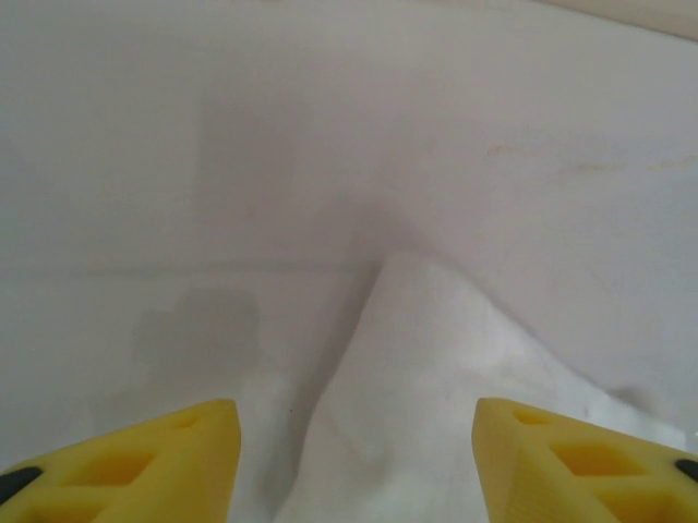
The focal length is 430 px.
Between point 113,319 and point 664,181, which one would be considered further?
point 664,181

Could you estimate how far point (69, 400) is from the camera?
0.099 meters

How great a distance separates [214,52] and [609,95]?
153 millimetres

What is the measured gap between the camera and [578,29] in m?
0.172

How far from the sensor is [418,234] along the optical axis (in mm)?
134

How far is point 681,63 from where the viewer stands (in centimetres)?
19.0

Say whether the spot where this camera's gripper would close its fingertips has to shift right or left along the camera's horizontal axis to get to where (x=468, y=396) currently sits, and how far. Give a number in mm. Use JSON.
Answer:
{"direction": "right", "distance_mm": 35}

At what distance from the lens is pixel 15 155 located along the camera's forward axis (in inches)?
4.01

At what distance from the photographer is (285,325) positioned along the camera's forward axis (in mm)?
117

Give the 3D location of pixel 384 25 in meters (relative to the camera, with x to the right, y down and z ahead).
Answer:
(0.012, -0.078, 0.141)

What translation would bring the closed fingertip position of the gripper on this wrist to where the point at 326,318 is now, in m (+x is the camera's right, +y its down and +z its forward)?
(-0.008, -0.019, 0.028)

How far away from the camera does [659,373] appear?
160 millimetres

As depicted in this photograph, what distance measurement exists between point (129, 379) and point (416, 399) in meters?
0.077

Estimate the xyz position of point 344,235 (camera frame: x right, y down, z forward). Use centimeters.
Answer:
(-0.2, -0.7, 12.6)

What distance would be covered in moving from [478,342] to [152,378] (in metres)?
0.095

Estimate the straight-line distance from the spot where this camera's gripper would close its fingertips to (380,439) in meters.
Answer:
0.033

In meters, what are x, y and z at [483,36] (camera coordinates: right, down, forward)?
(0.049, -0.082, 0.155)

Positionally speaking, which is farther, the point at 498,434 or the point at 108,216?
the point at 108,216

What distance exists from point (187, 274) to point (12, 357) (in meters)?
0.042

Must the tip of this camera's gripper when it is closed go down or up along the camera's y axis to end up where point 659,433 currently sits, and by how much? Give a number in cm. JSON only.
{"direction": "down", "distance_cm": 2.8}

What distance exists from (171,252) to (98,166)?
0.028 metres

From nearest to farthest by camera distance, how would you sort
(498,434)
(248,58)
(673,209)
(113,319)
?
(498,434), (113,319), (248,58), (673,209)

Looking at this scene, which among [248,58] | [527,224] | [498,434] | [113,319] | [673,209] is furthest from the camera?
[673,209]

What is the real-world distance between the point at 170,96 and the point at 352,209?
0.059 m

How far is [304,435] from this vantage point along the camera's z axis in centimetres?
11.5

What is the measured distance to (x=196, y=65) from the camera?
0.119 metres
